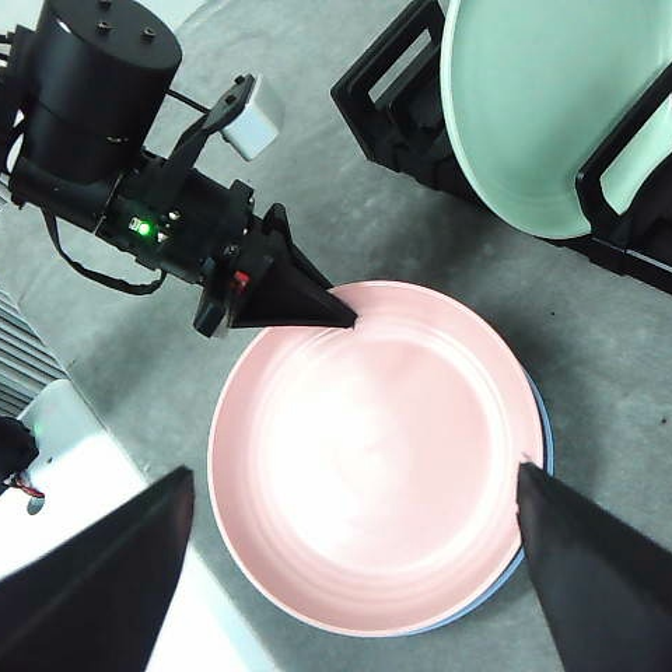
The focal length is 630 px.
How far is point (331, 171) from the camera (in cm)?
57.4
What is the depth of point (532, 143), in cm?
39.0
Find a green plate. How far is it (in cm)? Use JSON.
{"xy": [542, 76], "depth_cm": 37.9}
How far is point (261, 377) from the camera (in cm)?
41.6
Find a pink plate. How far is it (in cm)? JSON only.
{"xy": [371, 441], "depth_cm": 40.8}
